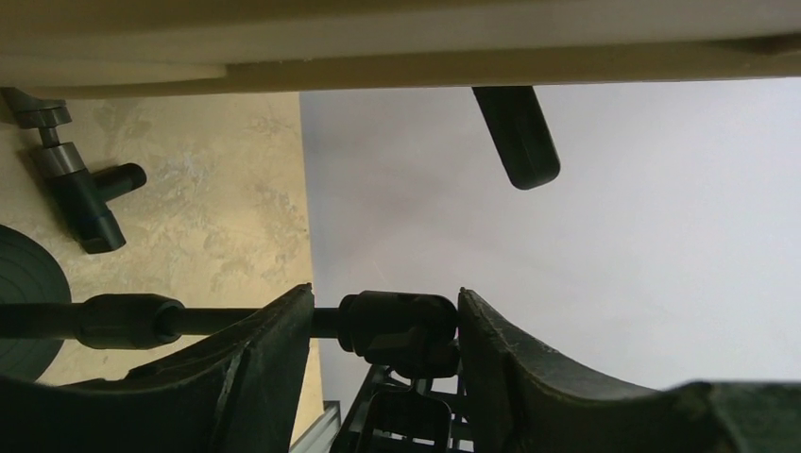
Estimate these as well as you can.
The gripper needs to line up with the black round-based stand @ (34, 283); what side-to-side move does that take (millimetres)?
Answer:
216 to the left
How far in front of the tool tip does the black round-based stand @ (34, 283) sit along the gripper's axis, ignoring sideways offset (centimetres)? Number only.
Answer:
5.7
